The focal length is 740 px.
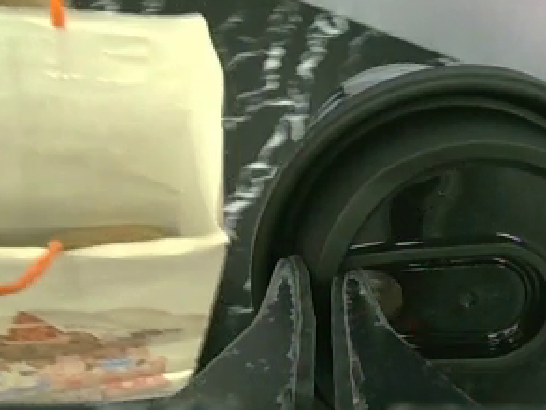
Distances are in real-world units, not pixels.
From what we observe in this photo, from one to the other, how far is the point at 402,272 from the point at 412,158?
0.024 metres

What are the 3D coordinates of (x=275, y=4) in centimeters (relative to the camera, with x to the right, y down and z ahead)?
(0.4, -20.7, 75.2)

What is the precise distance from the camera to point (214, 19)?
0.736 meters

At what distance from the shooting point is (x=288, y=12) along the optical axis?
75.0 centimetres

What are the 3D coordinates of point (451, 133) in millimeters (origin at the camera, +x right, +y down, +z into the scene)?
(35, -14, 139)

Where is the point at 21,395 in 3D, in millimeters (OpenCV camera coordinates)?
(-144, 110, 437)

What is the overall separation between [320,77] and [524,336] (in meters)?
0.591

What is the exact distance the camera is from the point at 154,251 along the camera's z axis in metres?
0.302

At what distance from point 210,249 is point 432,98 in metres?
0.175

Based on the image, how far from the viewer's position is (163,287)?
1.082ft

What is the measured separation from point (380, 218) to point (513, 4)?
0.588 metres

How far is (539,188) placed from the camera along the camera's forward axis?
139mm

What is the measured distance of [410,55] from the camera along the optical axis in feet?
2.439

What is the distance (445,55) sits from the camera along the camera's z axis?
2.466 ft

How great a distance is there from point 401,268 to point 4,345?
27.4cm

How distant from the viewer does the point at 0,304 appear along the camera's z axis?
32.7 centimetres

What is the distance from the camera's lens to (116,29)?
33.8 centimetres
